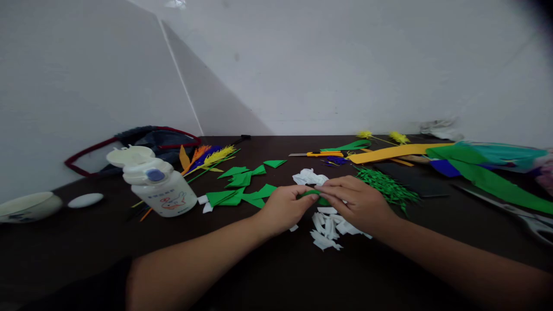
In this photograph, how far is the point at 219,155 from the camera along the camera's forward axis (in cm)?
53.0

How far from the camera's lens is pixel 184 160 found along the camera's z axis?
0.480m

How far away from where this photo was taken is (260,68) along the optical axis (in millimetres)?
629

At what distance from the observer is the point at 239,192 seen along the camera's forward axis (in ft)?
1.105

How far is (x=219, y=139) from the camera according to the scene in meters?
0.848

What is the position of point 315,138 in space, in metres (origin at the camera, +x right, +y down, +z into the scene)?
(0.224, -0.120, 0.774)

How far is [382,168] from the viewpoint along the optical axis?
42.3 centimetres

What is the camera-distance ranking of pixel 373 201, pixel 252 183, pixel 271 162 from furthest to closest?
1. pixel 271 162
2. pixel 252 183
3. pixel 373 201

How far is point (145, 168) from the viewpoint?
0.714 ft

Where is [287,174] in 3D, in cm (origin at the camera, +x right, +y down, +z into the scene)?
(3.5, 8.4, 41.1)

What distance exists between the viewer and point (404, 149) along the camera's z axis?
50.1cm

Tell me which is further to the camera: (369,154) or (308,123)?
(308,123)

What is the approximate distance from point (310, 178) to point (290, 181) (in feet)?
0.192

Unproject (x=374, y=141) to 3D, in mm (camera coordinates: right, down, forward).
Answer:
(473, -83, 650)

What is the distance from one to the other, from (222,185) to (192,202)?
8.7cm

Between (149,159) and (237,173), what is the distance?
226 mm

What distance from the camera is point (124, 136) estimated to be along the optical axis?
482 millimetres

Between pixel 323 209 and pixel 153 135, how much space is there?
64.0 centimetres

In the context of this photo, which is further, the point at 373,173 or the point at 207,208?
the point at 373,173

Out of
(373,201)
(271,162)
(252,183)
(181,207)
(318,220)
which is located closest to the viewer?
(373,201)

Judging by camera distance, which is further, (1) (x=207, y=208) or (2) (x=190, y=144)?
(2) (x=190, y=144)

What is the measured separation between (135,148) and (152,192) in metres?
0.133

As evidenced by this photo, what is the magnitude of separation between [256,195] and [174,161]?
0.354 meters
